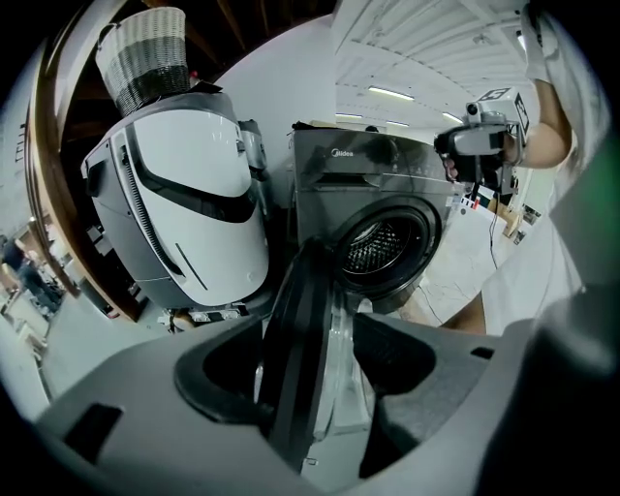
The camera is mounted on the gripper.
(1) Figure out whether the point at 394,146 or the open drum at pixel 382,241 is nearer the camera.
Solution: That's the point at 394,146.
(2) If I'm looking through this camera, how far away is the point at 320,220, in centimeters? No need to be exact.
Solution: It's 38cm away.
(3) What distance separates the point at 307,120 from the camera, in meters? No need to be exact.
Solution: It's 1.32m away.
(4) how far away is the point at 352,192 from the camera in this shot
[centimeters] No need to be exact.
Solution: Its depth is about 34cm.
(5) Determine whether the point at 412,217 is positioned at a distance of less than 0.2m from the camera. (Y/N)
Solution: N
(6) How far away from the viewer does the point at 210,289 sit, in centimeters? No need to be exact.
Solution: Around 54cm.
